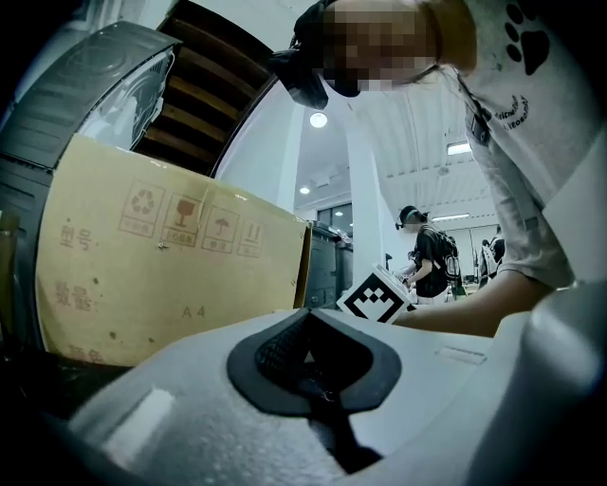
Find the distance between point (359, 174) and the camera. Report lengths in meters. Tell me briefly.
The distance between the lens and point (359, 174) is 1.30 m.

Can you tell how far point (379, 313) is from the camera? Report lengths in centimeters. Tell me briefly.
Point (379, 313) lies at roughly 15 cm from the camera.

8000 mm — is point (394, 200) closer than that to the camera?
Yep

